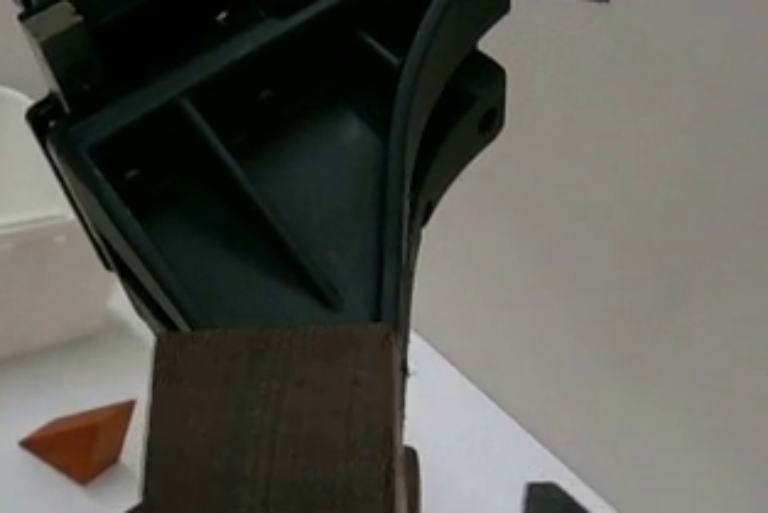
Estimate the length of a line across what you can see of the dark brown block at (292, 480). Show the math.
Physical span ≈ 3.0 cm
Endpoints: (146, 484), (404, 477)
Span in the image = √((404 - 146)² + (484 - 477)²) = 258 px
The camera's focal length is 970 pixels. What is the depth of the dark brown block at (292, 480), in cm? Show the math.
Depth = focal length × physical span / span in the image = 970 × 3.0 / 258 = 11.3 cm
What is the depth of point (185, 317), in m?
0.168
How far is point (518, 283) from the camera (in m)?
0.649
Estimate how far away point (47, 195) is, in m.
0.578
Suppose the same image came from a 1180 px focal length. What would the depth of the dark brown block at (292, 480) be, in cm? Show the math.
Depth = focal length × physical span / span in the image = 1180 × 3.0 / 258 = 13.7 cm
